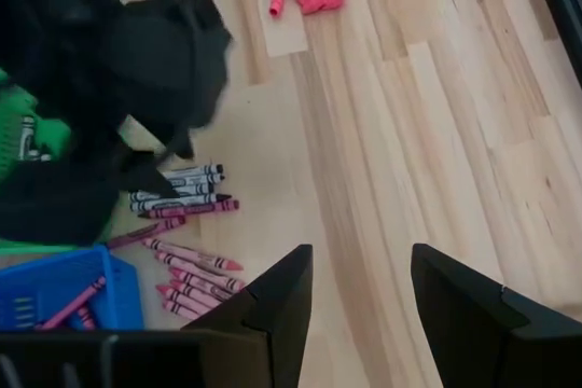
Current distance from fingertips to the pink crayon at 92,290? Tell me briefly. Close to 0.286 metres.
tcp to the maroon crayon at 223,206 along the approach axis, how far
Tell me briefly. Estimated 0.197 metres.
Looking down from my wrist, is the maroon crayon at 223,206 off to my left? yes
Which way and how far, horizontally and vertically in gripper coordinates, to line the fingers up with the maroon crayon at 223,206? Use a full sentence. It's 0.109 metres to the left and 0.064 metres down in the gripper's frame.
